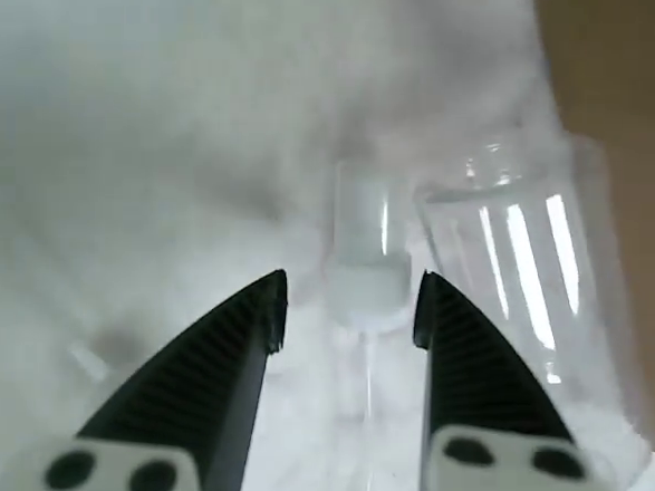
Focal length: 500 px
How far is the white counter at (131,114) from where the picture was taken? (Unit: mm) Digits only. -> 127
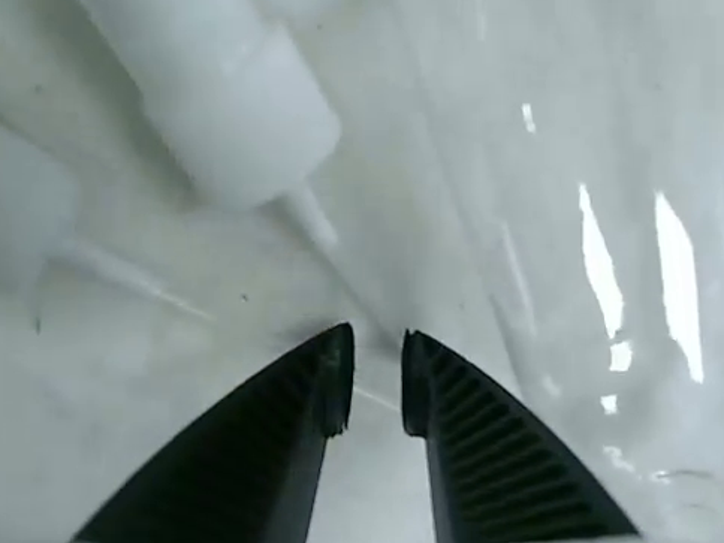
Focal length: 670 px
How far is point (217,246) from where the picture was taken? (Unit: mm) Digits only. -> 130
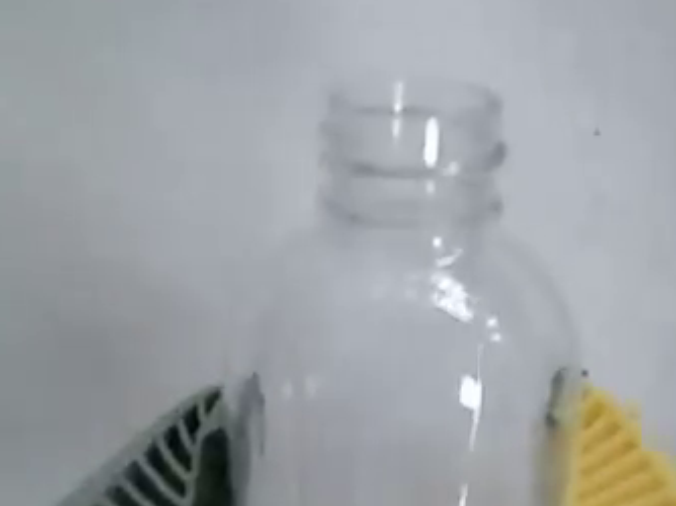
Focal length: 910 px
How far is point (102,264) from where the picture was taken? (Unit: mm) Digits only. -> 226
